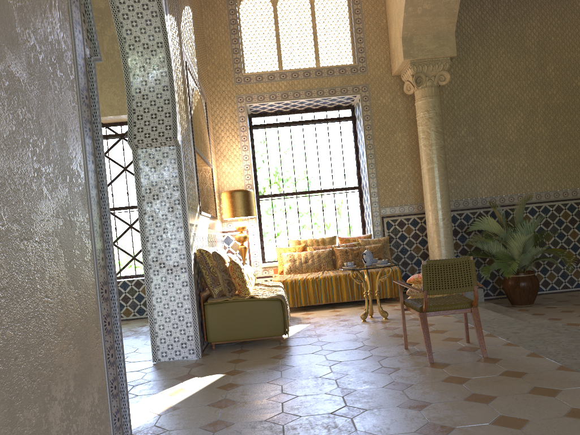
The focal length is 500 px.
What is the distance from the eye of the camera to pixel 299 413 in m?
4.52

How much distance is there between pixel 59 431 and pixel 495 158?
39.4 ft

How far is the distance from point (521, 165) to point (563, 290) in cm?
328

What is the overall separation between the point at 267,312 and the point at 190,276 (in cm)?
130

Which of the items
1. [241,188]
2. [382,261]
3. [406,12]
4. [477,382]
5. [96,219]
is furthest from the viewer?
[241,188]

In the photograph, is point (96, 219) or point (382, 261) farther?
point (382, 261)

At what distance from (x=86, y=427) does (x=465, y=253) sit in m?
10.9

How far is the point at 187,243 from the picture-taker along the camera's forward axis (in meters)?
7.24

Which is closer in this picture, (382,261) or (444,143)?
(382,261)

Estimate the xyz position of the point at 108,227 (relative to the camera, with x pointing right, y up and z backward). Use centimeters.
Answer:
(-137, -8, -380)

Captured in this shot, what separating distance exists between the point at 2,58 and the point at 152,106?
4.82 metres

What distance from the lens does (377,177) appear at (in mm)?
12431

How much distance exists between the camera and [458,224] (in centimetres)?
1243

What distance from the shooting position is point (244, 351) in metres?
7.41

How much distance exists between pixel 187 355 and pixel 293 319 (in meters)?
3.15

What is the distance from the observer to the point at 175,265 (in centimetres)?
724

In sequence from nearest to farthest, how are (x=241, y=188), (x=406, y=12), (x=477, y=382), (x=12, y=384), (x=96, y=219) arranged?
1. (x=12, y=384)
2. (x=96, y=219)
3. (x=477, y=382)
4. (x=406, y=12)
5. (x=241, y=188)

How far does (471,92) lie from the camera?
1259 cm

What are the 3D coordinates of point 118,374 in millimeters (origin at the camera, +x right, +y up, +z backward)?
(-1297, -1185, -3728)

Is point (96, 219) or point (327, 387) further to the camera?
point (327, 387)

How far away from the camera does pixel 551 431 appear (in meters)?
3.66

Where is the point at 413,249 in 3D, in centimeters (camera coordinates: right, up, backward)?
(304, -80, -1237)

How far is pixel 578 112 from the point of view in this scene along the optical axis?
41.5ft
